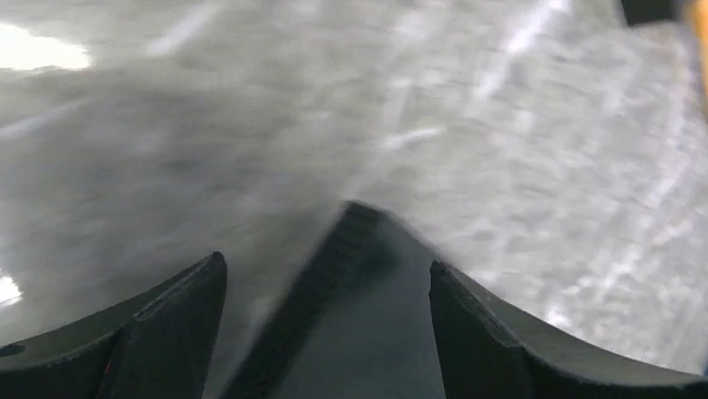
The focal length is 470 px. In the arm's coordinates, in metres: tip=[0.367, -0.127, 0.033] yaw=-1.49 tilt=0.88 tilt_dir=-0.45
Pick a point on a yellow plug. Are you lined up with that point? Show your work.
Yellow plug: pixel (703, 12)
Where the gripper would land if it went straight down: (297, 255)
Error right in the picture ~ 0.219 m
Error up in the picture ~ 0.107 m
Picture right, in the arm's axes = (cos(yaw), sin(yaw)) = (cos(-1.49), sin(-1.49)) = (0.081, -0.997)
Picture up, in the arm's axes = (-sin(yaw), cos(yaw)) = (0.997, 0.081)
Move = error right * picture right + error up * picture up = 0.219 * (0.081, -0.997) + 0.107 * (0.997, 0.081) = (0.124, -0.210) m
Target = tip + move = (0.367, -0.127) + (0.124, -0.210) = (0.491, -0.337) m
Length of the move = sqrt(0.124**2 + (-0.210)**2) = 0.244 m
Lined up (within 0.02 m)? 0.244 >= 0.02, so no
